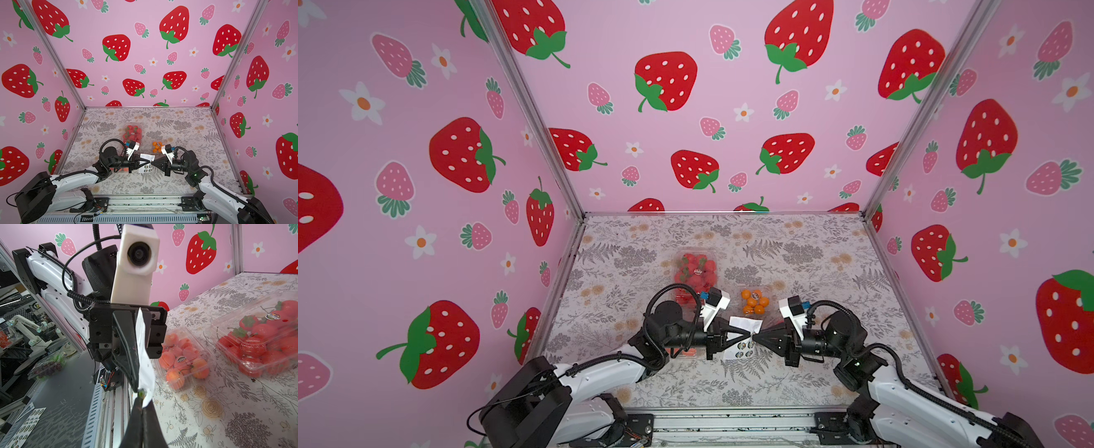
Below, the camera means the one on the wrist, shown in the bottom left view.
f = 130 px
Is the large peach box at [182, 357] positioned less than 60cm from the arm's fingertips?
Yep
